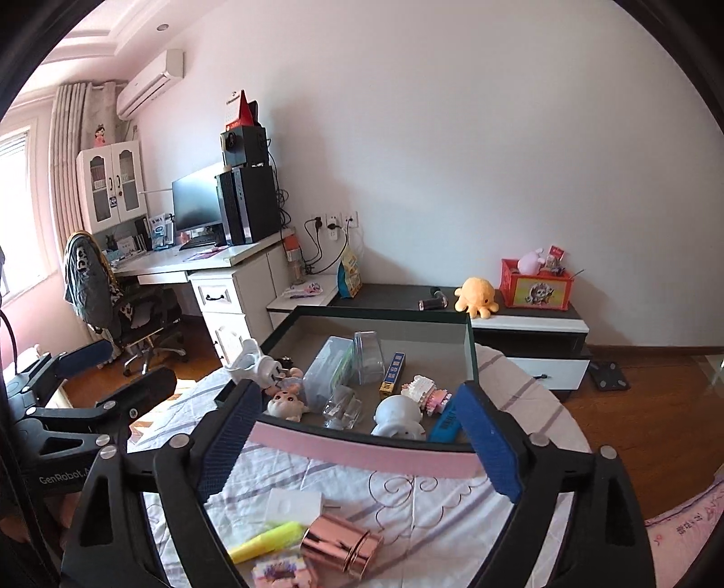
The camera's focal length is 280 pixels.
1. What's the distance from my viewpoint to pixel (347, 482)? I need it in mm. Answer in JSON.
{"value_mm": 232}
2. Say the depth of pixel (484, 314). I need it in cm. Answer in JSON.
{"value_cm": 105.1}
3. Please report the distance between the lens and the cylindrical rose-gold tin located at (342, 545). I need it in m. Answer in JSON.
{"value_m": 0.147}
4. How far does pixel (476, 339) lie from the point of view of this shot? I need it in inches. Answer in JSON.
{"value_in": 43.0}
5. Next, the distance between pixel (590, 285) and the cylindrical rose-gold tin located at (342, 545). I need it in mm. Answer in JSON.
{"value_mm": 1617}
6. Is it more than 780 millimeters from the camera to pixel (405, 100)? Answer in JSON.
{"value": true}
